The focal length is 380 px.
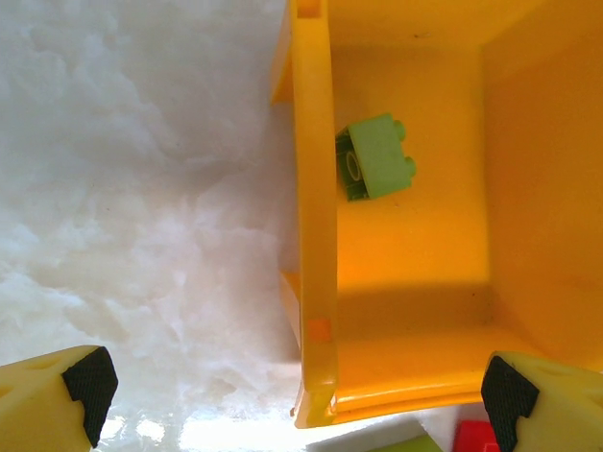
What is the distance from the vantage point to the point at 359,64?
0.18 meters

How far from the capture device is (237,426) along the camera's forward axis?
0.589 ft

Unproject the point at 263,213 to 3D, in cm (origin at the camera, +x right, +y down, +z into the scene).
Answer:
(-1.8, -0.6, 18.0)

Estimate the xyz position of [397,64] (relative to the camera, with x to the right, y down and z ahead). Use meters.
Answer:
(0.047, -0.079, 0.187)

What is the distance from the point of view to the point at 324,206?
0.341 feet

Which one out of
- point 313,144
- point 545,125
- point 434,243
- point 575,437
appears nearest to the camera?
point 575,437

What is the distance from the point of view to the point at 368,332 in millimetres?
187

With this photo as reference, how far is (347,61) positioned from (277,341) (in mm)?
139

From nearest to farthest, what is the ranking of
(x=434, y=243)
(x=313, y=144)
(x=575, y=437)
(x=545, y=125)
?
1. (x=575, y=437)
2. (x=313, y=144)
3. (x=545, y=125)
4. (x=434, y=243)

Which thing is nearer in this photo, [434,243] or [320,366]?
[320,366]

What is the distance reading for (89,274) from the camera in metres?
0.17

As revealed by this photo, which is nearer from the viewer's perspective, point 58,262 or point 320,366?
point 320,366

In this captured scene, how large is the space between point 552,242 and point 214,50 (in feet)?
0.56

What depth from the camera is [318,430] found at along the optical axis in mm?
186

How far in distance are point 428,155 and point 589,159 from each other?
67mm

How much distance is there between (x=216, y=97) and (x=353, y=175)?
0.240ft

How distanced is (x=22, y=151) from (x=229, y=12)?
0.11 metres

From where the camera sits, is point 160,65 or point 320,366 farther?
point 160,65

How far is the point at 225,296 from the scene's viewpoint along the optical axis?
0.18m

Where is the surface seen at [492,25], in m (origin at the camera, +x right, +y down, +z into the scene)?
(0.088, -0.093, 0.176)

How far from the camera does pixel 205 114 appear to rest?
17.4cm

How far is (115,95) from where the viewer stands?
16.8cm

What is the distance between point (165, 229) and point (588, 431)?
6.26 inches
